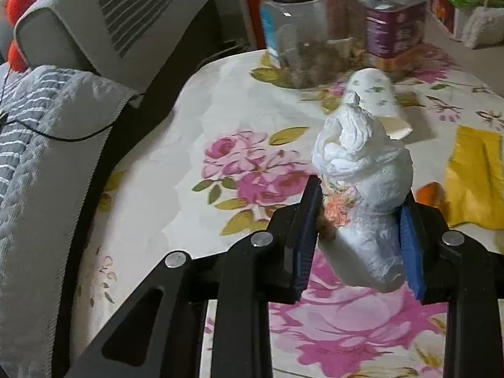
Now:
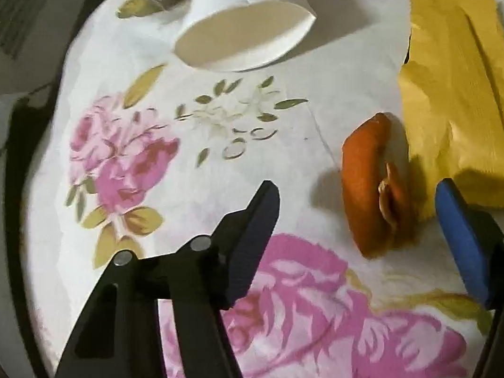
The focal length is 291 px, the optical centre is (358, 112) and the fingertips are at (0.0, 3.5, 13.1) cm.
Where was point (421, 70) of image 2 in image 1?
[457, 165]
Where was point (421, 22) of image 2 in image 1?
[460, 142]
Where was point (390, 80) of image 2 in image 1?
[441, 167]
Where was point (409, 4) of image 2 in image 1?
[456, 132]
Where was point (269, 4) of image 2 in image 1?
[393, 118]
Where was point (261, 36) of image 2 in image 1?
[381, 132]
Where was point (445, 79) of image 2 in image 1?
[467, 170]
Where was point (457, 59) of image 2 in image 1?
[474, 162]
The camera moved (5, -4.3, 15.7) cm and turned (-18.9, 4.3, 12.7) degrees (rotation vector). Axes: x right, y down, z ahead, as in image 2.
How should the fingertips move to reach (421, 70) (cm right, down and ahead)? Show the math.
Same point in image 1: (457, 165)
Lens distortion: too large to triangulate
Estimated depth ≈ 14.4 cm
Right of the camera = (x − centre x) × depth / focal length = (421 − 358) × 14.4 / 291 = 3.1 cm
Down from the camera = (y − centre y) × depth / focal length = (70 − 112) × 14.4 / 291 = -2.1 cm
From the fingertips = (right, down, depth) − fingertips = (3.1, -2.1, 14.4) − (0.0, 3.5, 13.1) = (3.1, -5.6, 1.3) cm
Between the fingers? no
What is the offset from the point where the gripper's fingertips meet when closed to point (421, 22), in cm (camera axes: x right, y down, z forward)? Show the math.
Same point in image 1: (460, 142)
Lens distortion: too large to triangulate
Estimated depth ≈ 15.9 cm
Right of the camera ≈ 3.6 cm
Down from the camera ≈ -5.2 cm
From the fingertips = (right, down, depth) − fingertips = (3.6, -5.2, 15.9) − (0.0, 3.5, 13.1) = (3.6, -8.7, 2.8) cm
Between the fingers? no
